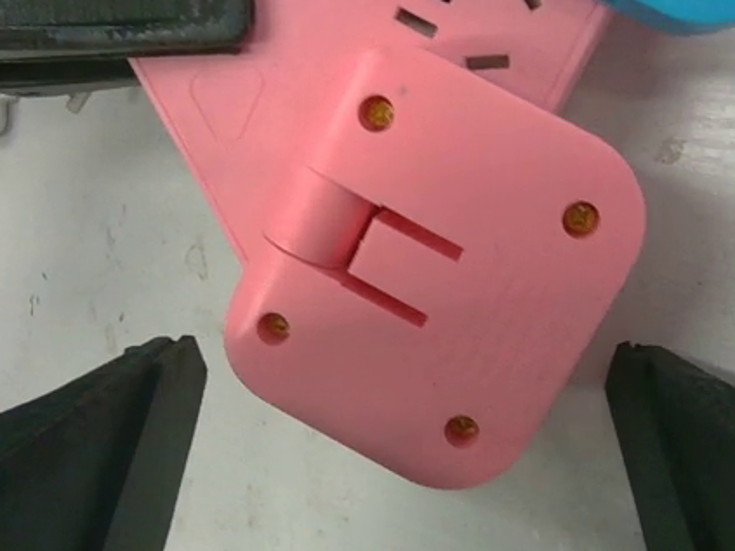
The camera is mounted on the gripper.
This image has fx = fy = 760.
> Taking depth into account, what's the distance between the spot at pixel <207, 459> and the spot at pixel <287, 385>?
132 mm
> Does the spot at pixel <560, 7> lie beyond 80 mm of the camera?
Yes
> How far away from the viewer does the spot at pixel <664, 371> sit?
120 mm
